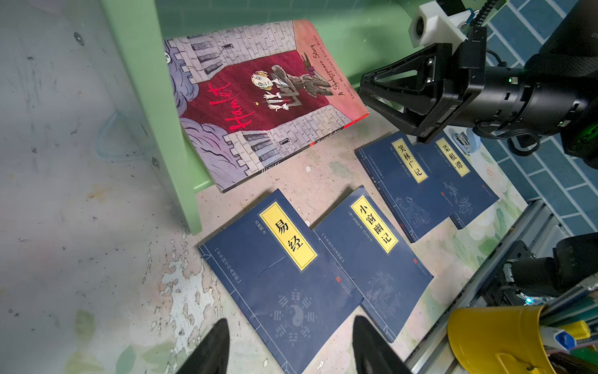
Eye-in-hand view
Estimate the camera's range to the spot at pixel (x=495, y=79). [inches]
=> From the viewpoint of this photo, the spot at pixel (x=495, y=79) is 7.7 in away.
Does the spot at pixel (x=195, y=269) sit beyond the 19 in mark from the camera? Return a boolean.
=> false
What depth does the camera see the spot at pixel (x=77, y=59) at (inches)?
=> The camera is separated from the spot at pixel (x=77, y=59) by 11.9 in.
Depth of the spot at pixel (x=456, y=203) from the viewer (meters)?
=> Seen from the camera, the spot at pixel (x=456, y=203) lies at a depth of 0.441 m.
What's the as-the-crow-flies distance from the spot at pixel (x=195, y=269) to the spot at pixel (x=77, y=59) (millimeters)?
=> Between the spot at pixel (x=195, y=269) and the spot at pixel (x=77, y=59), the distance is 328 mm.
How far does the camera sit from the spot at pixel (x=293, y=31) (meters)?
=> The camera sees the spot at pixel (x=293, y=31) at a depth of 0.262 m.
